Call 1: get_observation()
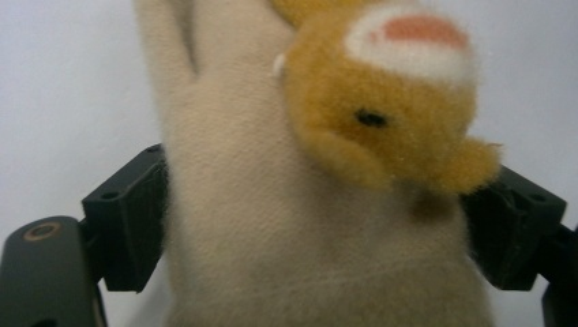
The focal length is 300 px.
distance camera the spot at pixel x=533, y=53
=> about 12.0 centimetres
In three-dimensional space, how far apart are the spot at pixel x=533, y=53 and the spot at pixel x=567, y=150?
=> about 4.1 centimetres
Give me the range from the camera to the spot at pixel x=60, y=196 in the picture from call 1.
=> about 10.9 centimetres
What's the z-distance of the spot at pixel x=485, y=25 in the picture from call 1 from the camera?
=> about 12.3 centimetres
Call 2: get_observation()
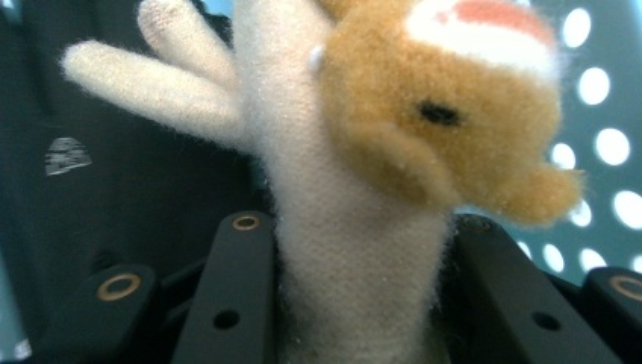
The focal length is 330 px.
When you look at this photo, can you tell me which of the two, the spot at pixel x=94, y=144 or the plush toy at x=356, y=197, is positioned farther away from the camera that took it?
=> the spot at pixel x=94, y=144
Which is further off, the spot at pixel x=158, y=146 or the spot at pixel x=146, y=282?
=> the spot at pixel x=158, y=146
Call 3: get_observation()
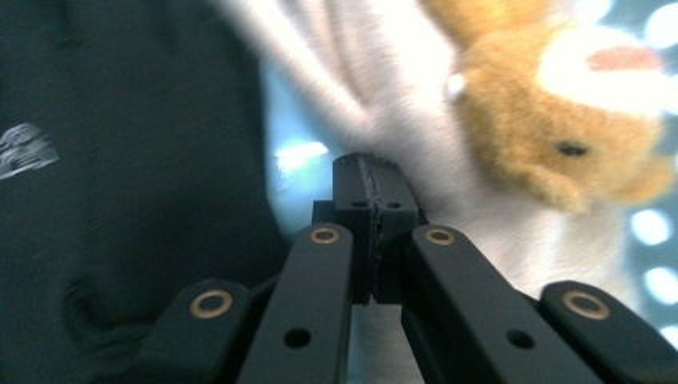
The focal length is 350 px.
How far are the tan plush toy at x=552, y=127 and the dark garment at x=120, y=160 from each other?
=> about 10.5 centimetres
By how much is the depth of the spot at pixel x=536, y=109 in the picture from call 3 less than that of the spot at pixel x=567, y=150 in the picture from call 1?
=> 4.7 centimetres
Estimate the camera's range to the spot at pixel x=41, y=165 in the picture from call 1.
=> about 11.2 centimetres
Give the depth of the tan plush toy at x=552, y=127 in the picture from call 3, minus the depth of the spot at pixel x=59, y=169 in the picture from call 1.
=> -4.8 centimetres
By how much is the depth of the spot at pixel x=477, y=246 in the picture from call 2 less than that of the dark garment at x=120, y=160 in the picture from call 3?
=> 2.3 centimetres
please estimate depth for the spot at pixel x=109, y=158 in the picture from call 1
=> about 11.2 centimetres
